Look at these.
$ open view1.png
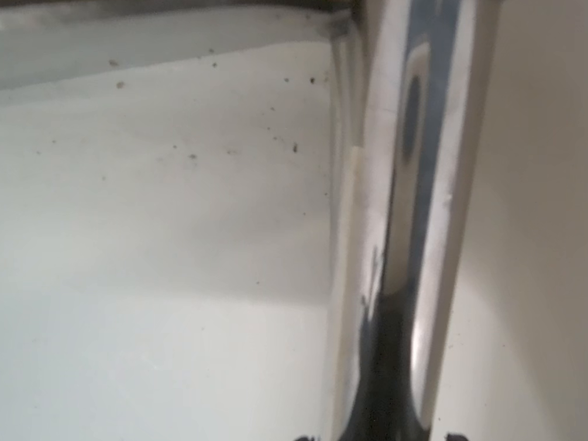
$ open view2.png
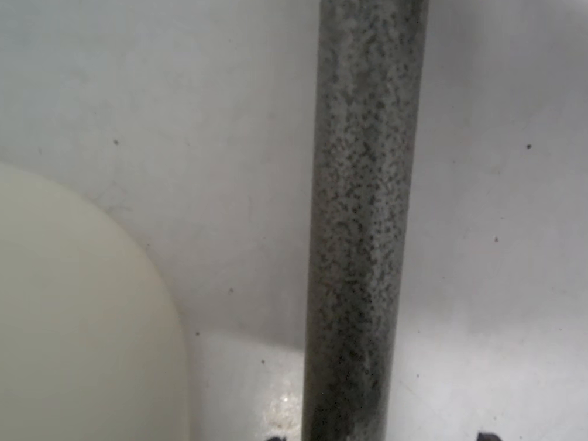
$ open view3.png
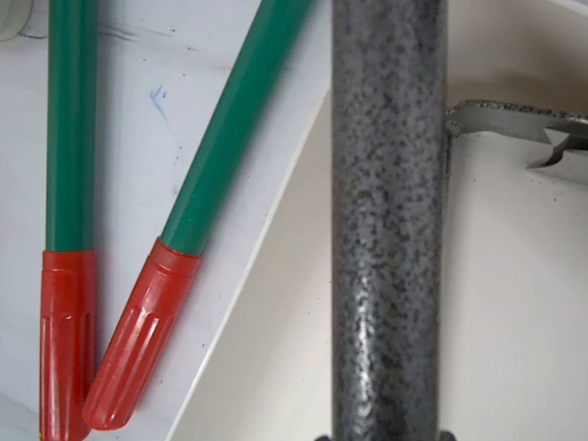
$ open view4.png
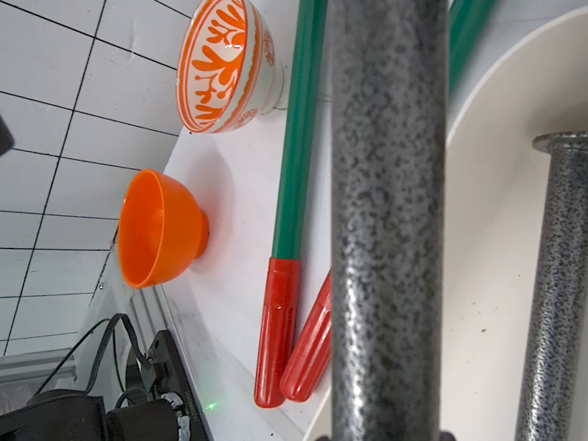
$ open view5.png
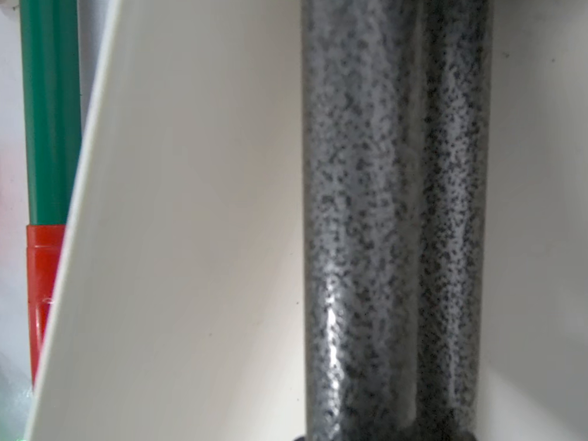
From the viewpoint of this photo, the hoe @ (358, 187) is 6 cm away.
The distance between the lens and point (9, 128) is 29 cm.
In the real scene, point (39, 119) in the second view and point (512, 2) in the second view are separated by 12 cm, point to point.
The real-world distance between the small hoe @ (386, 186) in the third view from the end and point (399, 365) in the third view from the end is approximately 3 cm.
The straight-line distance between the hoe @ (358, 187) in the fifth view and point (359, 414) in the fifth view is 3 cm.
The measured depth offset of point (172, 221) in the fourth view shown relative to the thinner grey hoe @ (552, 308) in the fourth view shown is 24 cm.
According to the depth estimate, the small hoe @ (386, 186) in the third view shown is 7 cm from the camera.
